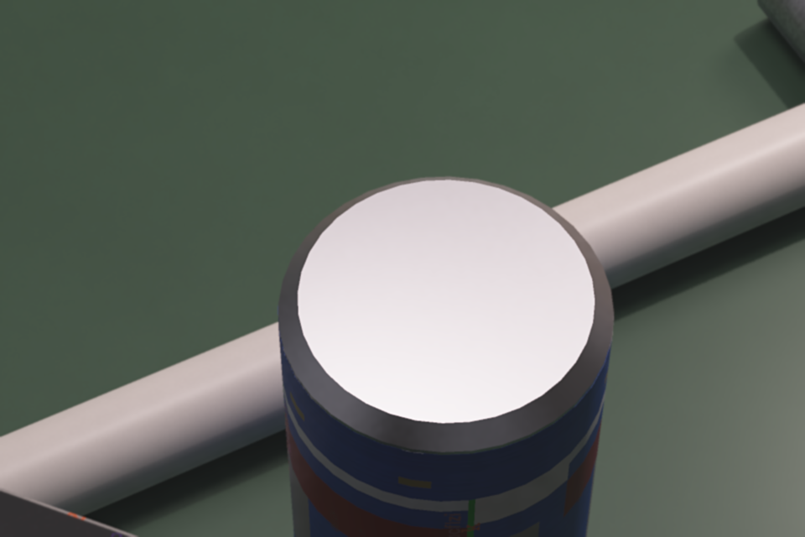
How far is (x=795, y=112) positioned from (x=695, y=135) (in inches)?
1.37

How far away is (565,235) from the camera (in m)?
0.467

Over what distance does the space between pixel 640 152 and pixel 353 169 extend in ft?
0.255

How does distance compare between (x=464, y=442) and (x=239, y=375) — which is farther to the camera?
(x=239, y=375)

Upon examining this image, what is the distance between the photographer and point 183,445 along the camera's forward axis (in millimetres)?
559

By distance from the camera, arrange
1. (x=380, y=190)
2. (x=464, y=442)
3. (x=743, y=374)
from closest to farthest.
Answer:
(x=464, y=442) < (x=380, y=190) < (x=743, y=374)

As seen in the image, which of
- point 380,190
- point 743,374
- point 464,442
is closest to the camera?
point 464,442

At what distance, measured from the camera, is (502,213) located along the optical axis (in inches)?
18.51

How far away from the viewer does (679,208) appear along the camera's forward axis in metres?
0.595

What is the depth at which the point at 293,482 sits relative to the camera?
1.625ft

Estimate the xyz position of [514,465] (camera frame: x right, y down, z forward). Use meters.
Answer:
(0.022, 0.038, 0.451)

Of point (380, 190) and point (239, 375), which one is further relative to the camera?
point (239, 375)

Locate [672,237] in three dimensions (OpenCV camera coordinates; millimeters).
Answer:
(68, -8, 595)

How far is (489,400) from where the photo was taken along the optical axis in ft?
1.457

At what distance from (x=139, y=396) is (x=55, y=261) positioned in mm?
70

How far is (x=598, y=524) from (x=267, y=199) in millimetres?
130

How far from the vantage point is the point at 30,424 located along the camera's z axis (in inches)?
23.02

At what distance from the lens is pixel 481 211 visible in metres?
0.471

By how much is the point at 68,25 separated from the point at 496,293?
24.4 cm

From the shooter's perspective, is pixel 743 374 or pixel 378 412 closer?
pixel 378 412

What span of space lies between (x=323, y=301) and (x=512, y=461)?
4.8cm

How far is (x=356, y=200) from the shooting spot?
47.4 cm

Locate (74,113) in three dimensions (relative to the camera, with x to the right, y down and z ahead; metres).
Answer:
(-0.090, -0.042, 0.644)
